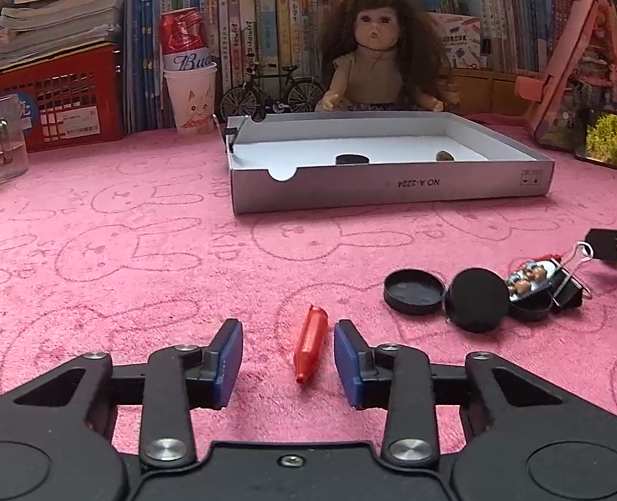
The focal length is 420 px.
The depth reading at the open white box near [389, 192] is 325 mm.
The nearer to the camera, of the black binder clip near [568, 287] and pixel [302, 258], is the black binder clip near [568, 287].
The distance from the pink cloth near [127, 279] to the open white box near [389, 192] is 206 mm.
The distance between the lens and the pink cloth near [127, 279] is 234 mm.
